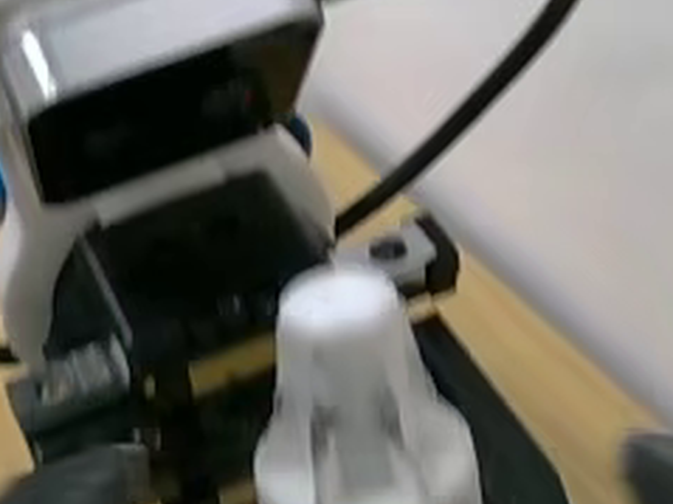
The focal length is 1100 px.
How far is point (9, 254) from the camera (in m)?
0.20
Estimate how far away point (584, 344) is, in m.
0.45
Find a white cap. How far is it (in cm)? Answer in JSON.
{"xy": [367, 460], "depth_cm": 12.1}
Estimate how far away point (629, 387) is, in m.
0.43
